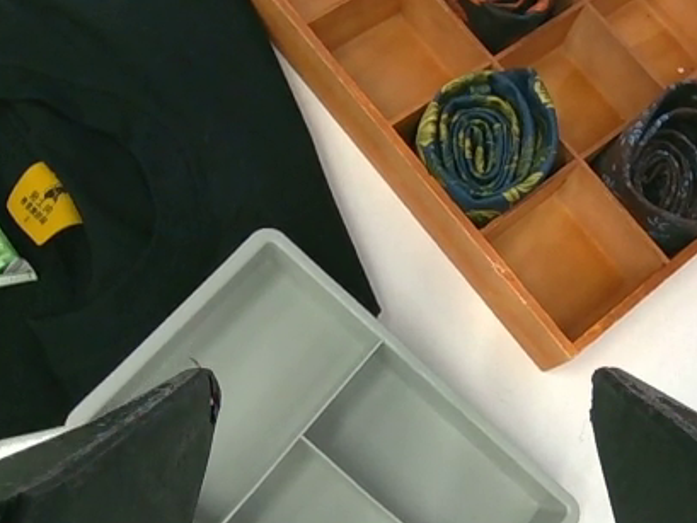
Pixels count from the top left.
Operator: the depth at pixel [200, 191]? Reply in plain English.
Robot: The camera sees pixel [200, 191] at a depth of 39.2 centimeters.
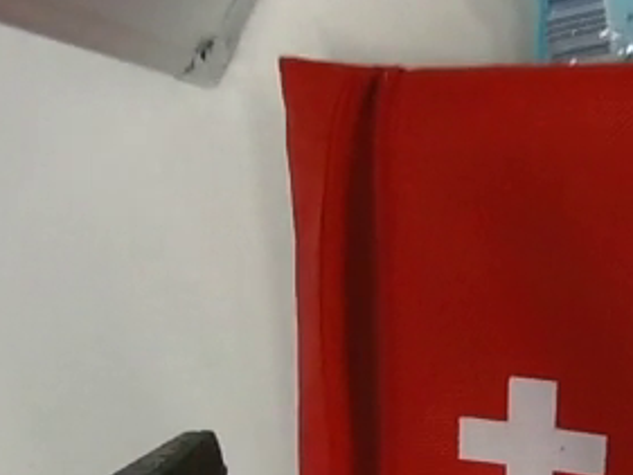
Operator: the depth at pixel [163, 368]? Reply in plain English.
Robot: The camera sees pixel [163, 368] at a depth of 28.4 centimeters.
